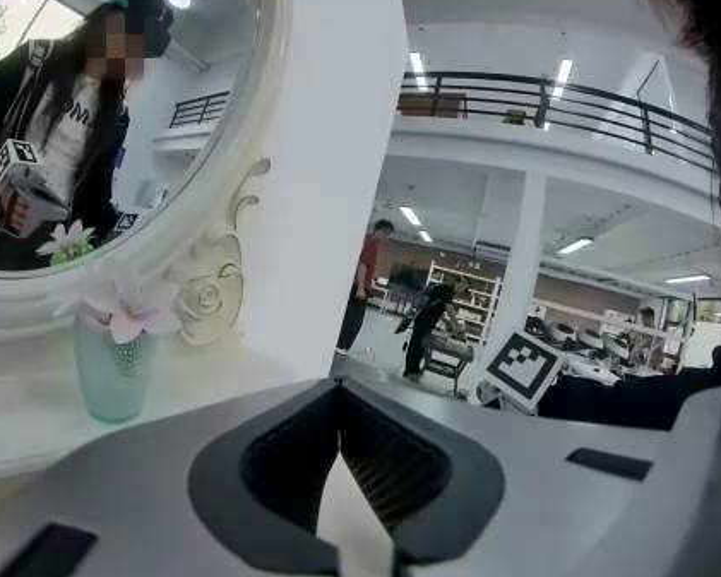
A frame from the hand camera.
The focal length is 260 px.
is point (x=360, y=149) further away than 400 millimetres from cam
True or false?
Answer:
true
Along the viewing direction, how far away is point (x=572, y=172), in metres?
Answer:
Close to 1.952 metres.
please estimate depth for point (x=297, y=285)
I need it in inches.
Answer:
Looks like 21.8 inches.
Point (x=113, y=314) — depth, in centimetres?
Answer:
I'd estimate 13.9 centimetres.
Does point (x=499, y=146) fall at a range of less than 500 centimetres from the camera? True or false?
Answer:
true
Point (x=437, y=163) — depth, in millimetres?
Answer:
That's 2584 millimetres.
